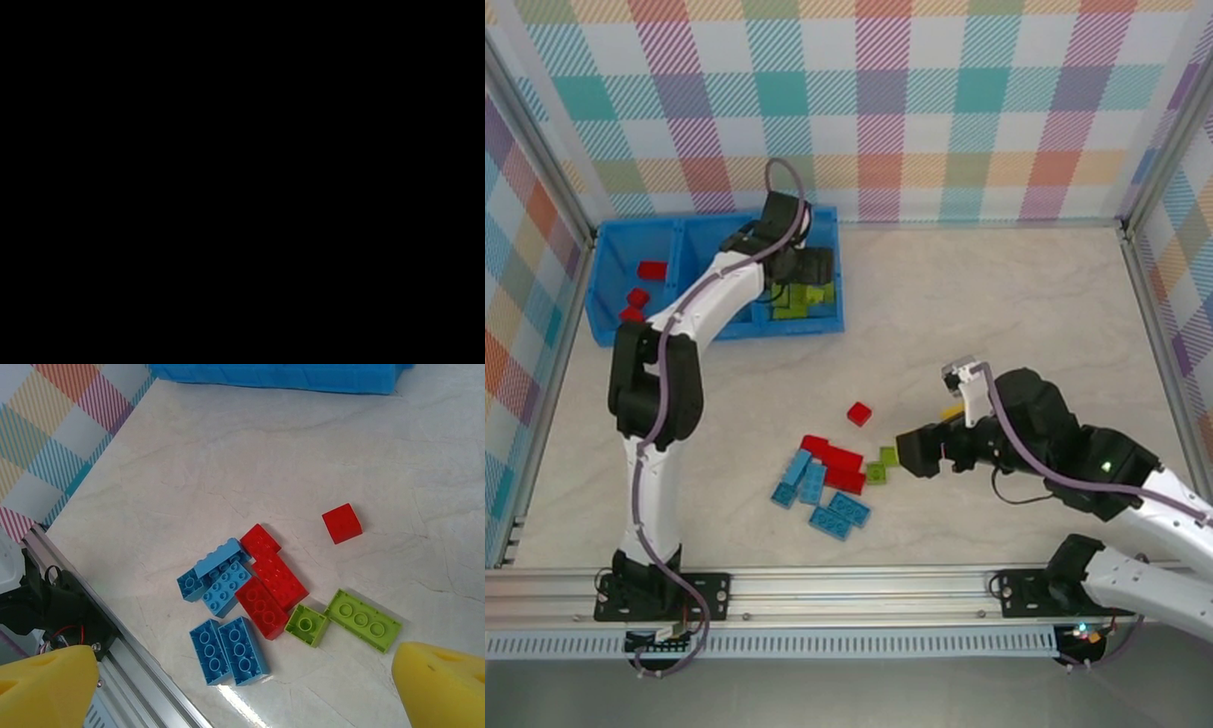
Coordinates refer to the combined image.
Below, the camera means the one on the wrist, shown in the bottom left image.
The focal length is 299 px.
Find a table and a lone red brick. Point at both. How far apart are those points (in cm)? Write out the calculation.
Table: pixel (228, 455), depth ≈ 45.9 cm
Lone red brick: pixel (341, 523), depth ≈ 31.4 cm
Gap across the image ≈ 17.1 cm
Depth gap = 45.9 − 31.4 = 14.5 cm
Straight-line distance = √(gap across the image² + depth gap²) = √(17.1² + 14.5²) = 22.4 cm
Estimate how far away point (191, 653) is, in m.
0.358
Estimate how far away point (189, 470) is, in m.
0.488
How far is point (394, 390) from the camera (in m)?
0.368
